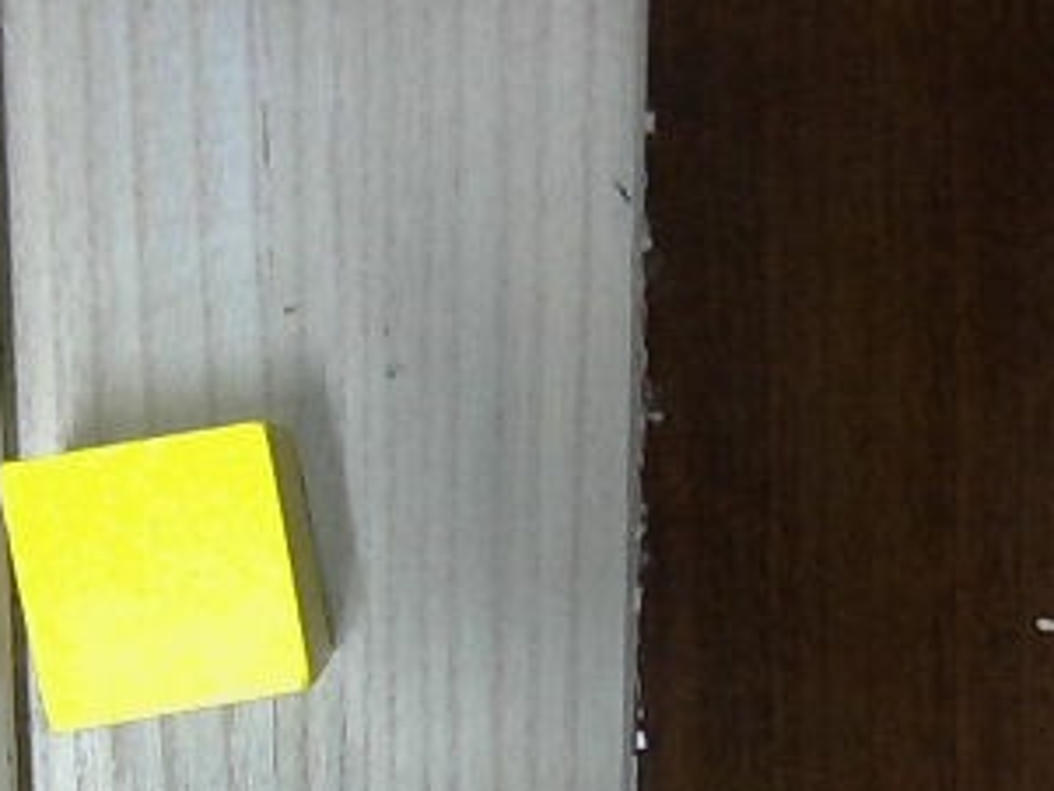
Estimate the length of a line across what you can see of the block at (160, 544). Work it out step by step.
Real size ≈ 4.8 cm
Endpoints: (142, 441), (191, 710)
Size in the image = √((191 - 142)² + (710 - 441)²) = 273 px
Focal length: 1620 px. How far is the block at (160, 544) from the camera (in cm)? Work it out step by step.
Depth = focal length · real size / size in the image = 1620 · 4.8 / 273 = 28.5 cm
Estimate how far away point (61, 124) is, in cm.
32.3
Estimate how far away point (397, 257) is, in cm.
33.0
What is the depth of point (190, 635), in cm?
28.8
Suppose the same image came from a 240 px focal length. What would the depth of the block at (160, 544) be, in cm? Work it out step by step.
Depth = focal length · real size / size in the image = 240 · 4.8 / 273 = 4.2 cm
